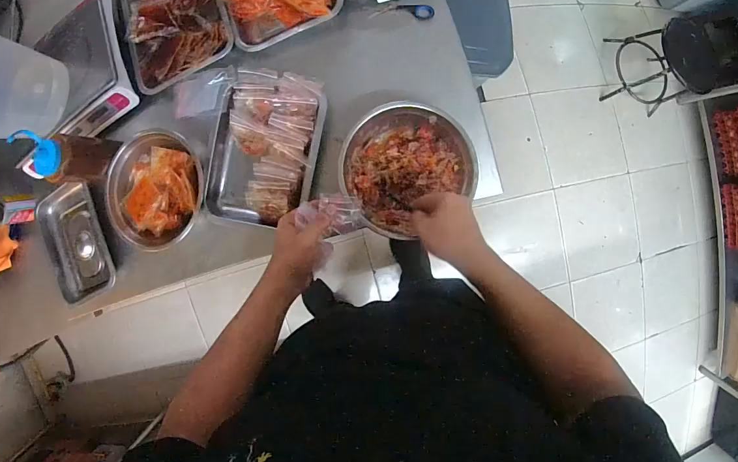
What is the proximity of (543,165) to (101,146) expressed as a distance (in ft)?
4.850

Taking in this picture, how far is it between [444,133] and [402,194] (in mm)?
126

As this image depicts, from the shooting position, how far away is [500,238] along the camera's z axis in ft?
4.950

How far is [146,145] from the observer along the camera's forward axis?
0.622m

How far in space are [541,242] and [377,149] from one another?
110.0 cm

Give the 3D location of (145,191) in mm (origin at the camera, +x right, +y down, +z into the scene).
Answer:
(-401, -83, 644)

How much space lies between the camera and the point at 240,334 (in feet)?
1.546

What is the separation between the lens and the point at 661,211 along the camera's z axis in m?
1.501

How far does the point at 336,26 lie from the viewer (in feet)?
2.175

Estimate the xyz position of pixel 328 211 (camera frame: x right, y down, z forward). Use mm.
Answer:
(-53, -26, 529)

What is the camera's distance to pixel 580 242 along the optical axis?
1.498m

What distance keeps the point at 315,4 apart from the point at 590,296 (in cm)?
154.1

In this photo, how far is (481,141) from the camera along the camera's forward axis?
67.2 centimetres

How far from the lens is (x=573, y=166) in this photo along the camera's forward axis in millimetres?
1483

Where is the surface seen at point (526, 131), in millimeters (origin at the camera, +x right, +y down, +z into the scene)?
(619, -410, 1477)

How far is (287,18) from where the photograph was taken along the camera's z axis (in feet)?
2.146

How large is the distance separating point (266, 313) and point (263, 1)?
1.802 ft
